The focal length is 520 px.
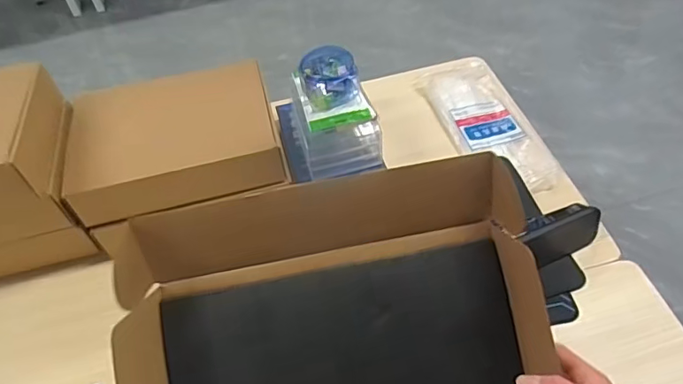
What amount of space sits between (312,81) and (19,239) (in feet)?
2.05

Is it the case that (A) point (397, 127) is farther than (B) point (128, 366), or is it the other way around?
(A) point (397, 127)

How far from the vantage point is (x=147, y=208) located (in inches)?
41.17

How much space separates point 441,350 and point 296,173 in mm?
574

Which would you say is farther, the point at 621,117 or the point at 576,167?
the point at 621,117

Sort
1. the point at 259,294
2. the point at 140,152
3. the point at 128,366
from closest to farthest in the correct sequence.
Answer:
the point at 128,366, the point at 259,294, the point at 140,152

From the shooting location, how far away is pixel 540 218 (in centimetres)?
88.2

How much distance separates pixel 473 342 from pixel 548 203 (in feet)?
1.66

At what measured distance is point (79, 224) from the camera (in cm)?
91.0

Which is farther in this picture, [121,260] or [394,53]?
[394,53]

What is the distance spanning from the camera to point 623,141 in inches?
80.41

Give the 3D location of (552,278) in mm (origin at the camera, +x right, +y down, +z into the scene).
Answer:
(344, 141, 846)

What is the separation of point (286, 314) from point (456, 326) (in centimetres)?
17.7

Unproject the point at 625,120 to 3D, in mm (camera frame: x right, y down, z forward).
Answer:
(1136, -285, 2072)

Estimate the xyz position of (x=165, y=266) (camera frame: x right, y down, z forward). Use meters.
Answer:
(-0.179, 0.076, 0.530)

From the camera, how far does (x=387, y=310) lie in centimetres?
54.4

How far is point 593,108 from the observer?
2.12m

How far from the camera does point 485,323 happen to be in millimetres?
526

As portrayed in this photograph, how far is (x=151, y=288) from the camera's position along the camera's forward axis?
0.53 metres

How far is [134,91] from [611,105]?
186.4 cm

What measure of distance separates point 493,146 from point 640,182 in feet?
4.06

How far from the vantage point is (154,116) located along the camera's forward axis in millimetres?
1045

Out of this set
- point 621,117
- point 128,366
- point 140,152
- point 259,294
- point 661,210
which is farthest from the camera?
point 621,117
